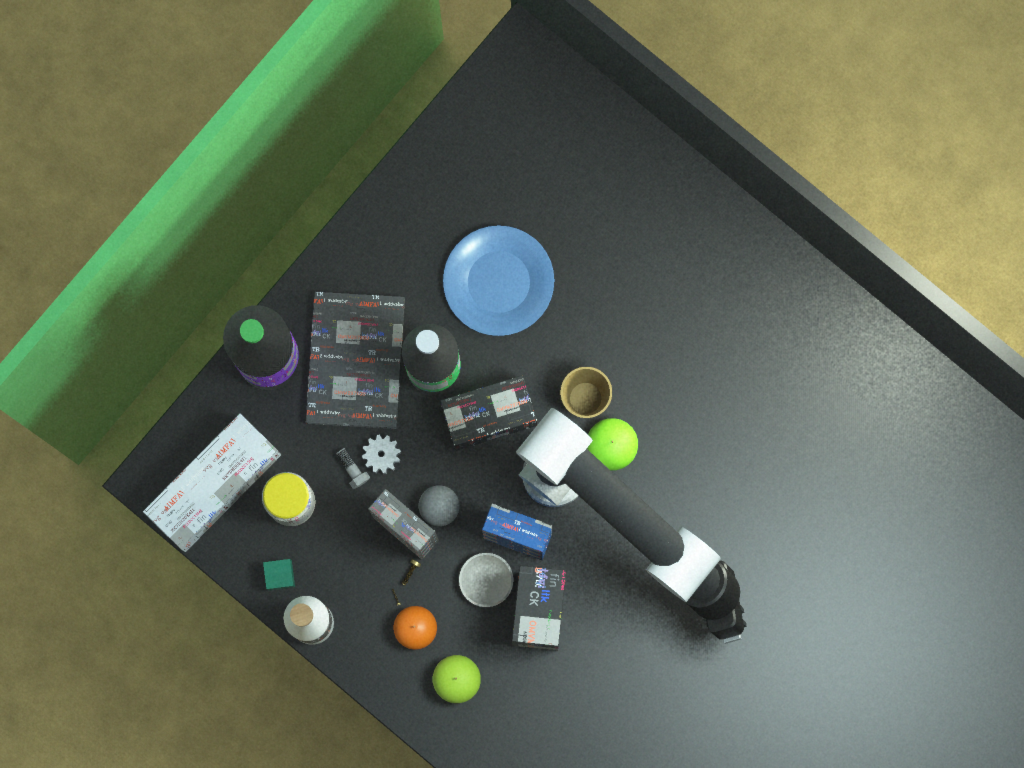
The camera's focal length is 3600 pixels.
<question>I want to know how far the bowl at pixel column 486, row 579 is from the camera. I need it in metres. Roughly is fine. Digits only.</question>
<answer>5.0</answer>
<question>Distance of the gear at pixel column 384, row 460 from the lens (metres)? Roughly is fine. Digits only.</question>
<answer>5.0</answer>
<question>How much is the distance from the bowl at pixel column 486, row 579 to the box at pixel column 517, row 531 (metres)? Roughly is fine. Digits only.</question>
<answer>0.2</answer>
